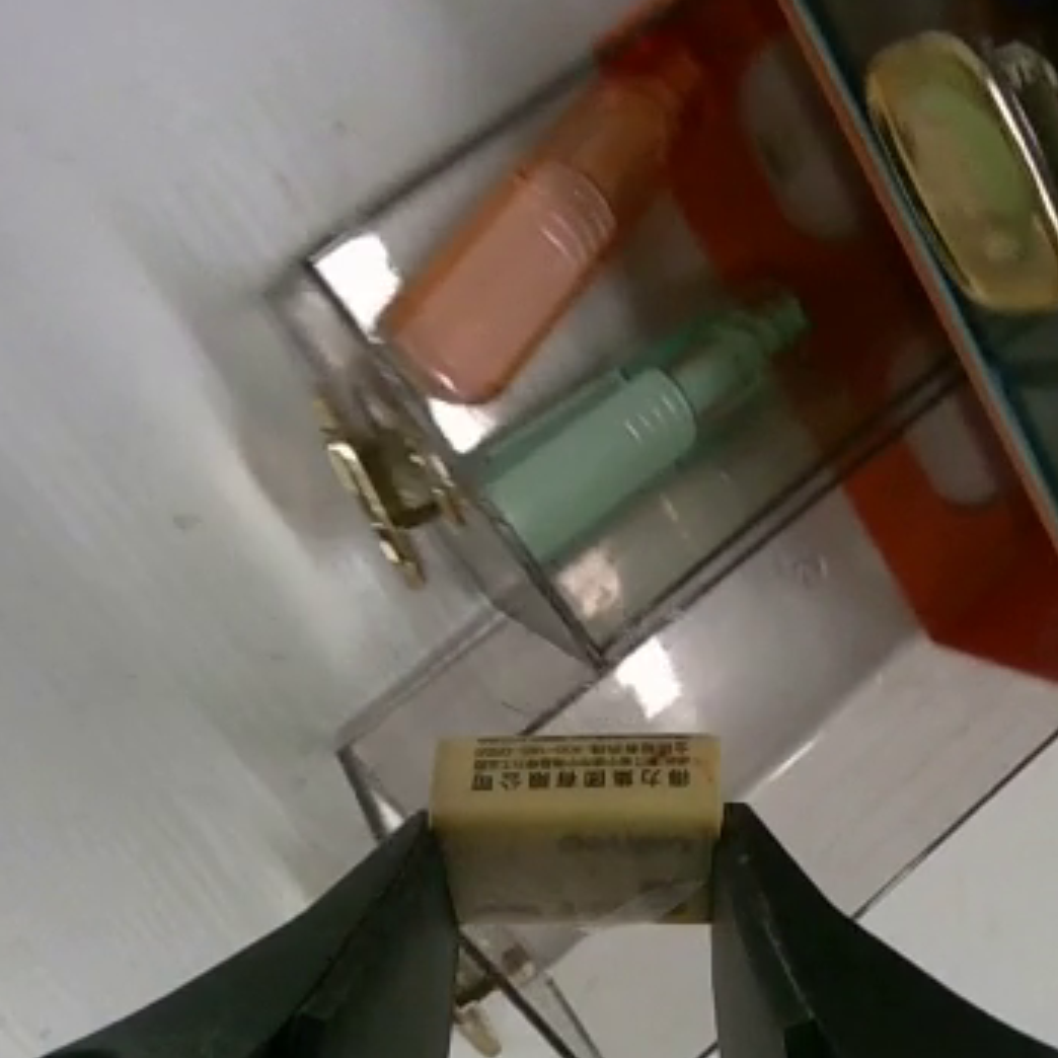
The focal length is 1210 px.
| the small cream eraser breadth (inches) | 1.2 |
